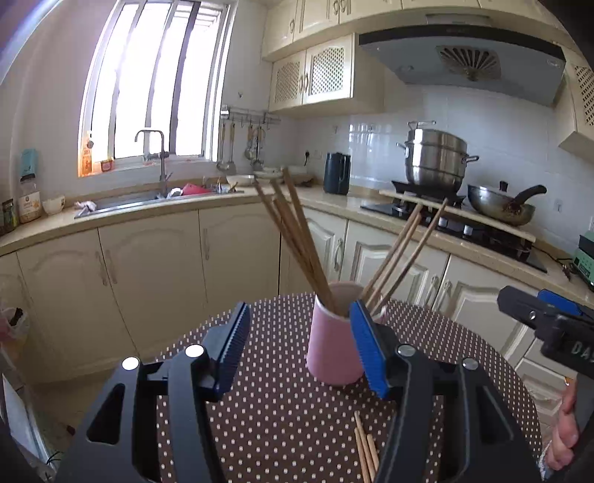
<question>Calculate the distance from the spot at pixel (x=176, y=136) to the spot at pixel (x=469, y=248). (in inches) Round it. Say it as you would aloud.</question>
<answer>Sixty-six inches.</answer>
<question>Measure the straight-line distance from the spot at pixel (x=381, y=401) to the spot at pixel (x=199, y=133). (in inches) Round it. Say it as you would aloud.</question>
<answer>Sixty-seven inches.</answer>
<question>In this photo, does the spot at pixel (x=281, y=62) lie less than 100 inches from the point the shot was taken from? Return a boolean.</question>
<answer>True</answer>
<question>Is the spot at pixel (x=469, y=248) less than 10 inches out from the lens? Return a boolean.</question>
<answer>False</answer>
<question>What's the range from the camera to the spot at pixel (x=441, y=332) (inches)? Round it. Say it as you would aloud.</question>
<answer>Fourteen inches.</answer>
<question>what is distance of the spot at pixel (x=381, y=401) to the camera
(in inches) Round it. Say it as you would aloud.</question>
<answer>Nine inches.</answer>
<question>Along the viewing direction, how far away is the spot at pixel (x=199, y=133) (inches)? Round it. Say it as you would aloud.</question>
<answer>Fifty-three inches.</answer>
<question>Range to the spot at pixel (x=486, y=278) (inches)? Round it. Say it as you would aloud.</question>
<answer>Twenty inches.</answer>
